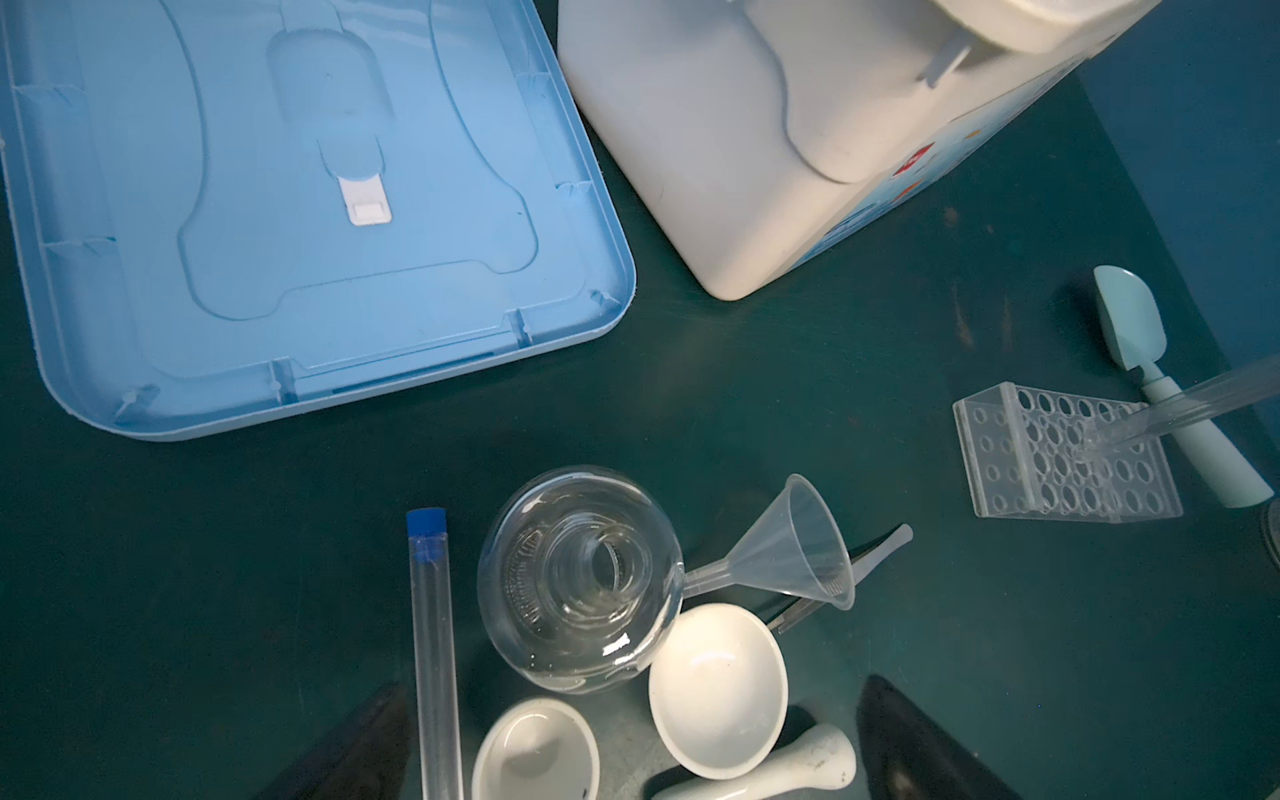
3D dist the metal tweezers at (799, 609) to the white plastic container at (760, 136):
20.7 centimetres
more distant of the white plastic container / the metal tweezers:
the metal tweezers
